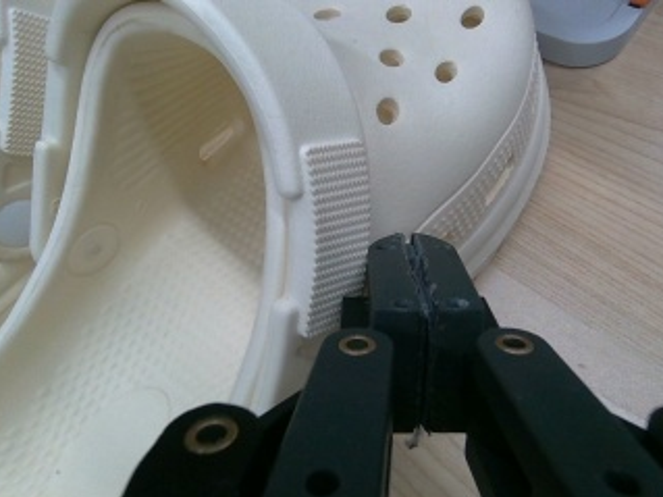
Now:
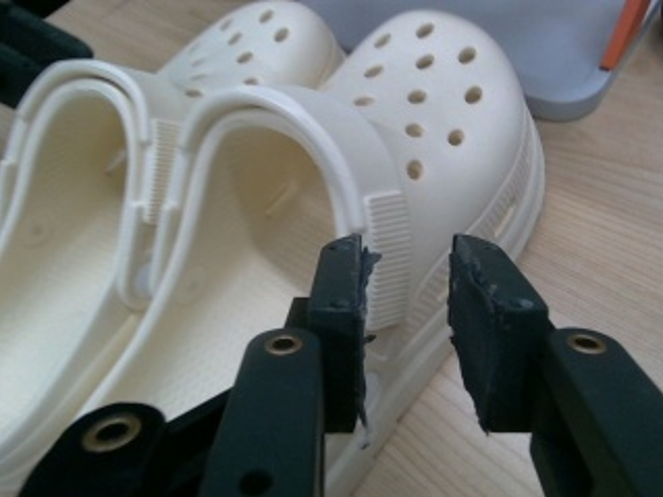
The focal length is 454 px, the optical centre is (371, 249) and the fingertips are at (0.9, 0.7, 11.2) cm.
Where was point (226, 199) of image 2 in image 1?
[137, 136]
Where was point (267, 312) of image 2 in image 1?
[196, 285]
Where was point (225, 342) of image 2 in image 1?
[142, 320]
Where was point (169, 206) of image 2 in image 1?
[46, 142]
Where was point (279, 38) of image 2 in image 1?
out of view
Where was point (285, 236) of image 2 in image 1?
[227, 189]
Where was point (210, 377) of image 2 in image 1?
[121, 363]
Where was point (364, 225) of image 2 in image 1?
[299, 187]
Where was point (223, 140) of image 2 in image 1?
[117, 49]
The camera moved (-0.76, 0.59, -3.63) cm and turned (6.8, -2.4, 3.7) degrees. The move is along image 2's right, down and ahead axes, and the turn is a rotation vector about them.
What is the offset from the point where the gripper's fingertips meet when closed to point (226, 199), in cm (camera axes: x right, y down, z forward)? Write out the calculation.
Match in image 1: (137, 136)
Lens distortion: small
Corrected for the turn = (137, 136) rotated by (-6.8, 2.4, -3.7) degrees = (160, 207)
Disparity in x = 160 - 226 = -66 px
Pixels from centre = 160 - 371 = -211 px
Depth = (focal length * move right - pixels from centre * move ahead) / disparity = (454 * (-0.76) - (-211) * (-3.63)) / (-66) = (-345.04 - 765.93) / (-66) = -1110.97 / (-66) = 16.8 cm
Right of the camera = (x - centre x) * depth / focal length = (226 - 371) * 16.8 / 454 = -5.4 cm
Down from the camera = (y - centre y) * depth / focal length = (199 - 249) * 16.8 / 454 = -1.9 cm
Offset = (right, down, depth) - fingertips = (-5.4, -1.9, 16.8) - (0.9, 0.7, 11.2) = (-6.3, -2.6, 5.6) cm
Between the fingers? no
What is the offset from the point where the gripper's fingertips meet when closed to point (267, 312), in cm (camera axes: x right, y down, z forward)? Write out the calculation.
Match in image 1: (196, 285)
Lens distortion: small
Corrected for the turn = (196, 285) rotated by (-6.8, 2.4, -3.7) degrees = (219, 350)
Disparity in x = 219 - 267 = -48 px
Pixels from centre = 219 - 371 = -152 px
Depth = (focal length * move right - pixels from centre * move ahead) / disparity = (454 * (-0.76) - (-152) * (-3.63)) / (-48) = (-345.04 - 551.76) / (-48) = -896.8 / (-48) = 18.7 cm
Right of the camera = (x - centre x) * depth / focal length = (267 - 371) * 18.7 / 454 = -4.3 cm
Down from the camera = (y - centre y) * depth / focal length = (312 - 249) * 18.7 / 454 = 2.6 cm
Offset = (right, down, depth) - fingertips = (-4.3, 2.6, 18.7) - (0.9, 0.7, 11.2) = (-5.2, 1.9, 7.5) cm
Between the fingers? no
